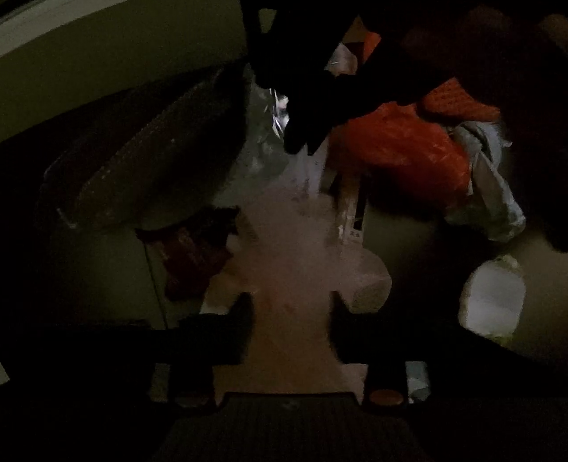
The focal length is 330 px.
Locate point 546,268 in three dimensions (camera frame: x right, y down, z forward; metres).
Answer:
(0.304, 0.046, 0.298)

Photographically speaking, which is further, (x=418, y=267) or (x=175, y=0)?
(x=418, y=267)

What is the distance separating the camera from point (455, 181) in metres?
0.207

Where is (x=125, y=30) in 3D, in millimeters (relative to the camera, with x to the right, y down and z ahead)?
(-124, -153, 203)

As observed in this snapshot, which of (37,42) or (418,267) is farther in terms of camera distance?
(418,267)

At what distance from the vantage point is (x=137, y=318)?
24.6cm

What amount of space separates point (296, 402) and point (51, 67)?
289 millimetres

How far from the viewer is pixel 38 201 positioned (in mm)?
249

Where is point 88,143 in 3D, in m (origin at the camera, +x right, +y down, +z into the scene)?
(-0.179, -0.078, 0.260)

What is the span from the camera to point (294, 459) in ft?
0.148

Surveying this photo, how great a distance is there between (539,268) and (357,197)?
253 mm

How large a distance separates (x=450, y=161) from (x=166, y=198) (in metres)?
0.214

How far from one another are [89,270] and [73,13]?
20.8 cm

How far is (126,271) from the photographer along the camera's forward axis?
251 millimetres

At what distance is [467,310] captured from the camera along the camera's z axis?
0.221m

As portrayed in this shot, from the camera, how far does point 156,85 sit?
274mm

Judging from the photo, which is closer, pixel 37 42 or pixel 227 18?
pixel 37 42

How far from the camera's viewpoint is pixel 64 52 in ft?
0.628

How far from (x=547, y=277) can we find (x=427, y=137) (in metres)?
0.257

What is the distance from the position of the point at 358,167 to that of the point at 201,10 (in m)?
0.174

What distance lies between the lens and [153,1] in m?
0.188
